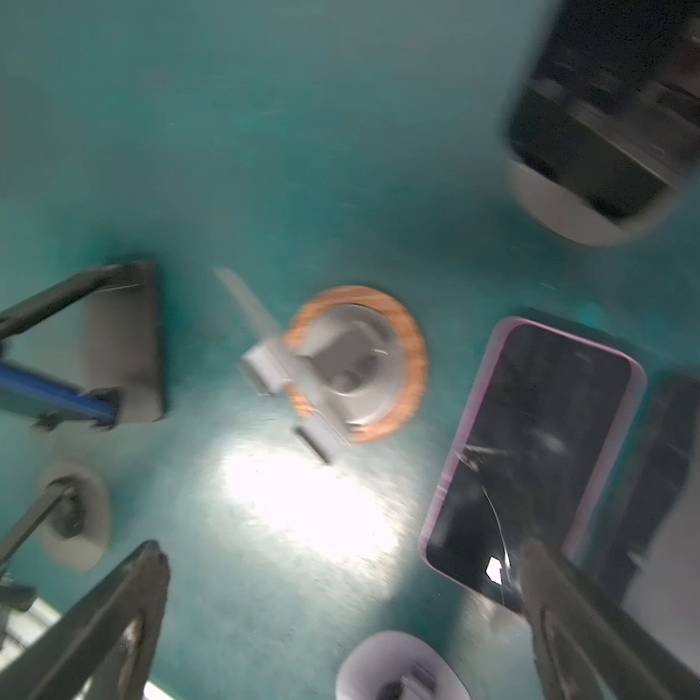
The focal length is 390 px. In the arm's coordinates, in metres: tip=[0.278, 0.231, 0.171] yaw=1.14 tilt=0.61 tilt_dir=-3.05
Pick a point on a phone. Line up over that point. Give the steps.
Phone: pixel (559, 387)
Where the gripper would land: (420, 439)
Error right in the image: about 0.077 m
Error up in the image: about 0.032 m
Image right, in the arm's axes = (cos(yaw), sin(yaw)) = (cos(1.14), sin(1.14)) = (0.418, 0.909)
Image up, in the arm's axes = (-sin(yaw), cos(yaw)) = (-0.909, 0.418)
Move = error right * image right + error up * image up = 0.077 * (0.418, 0.909) + 0.032 * (-0.909, 0.418) = (0.003, 0.083) m
New position = tip + move = (0.278, 0.231) + (0.003, 0.083) = (0.281, 0.314) m
Distance to move = sqrt(0.003^2 + 0.083^2) = 0.083 m
Lined up before moving (within 0.02 m)? 0.083 >= 0.02, so no
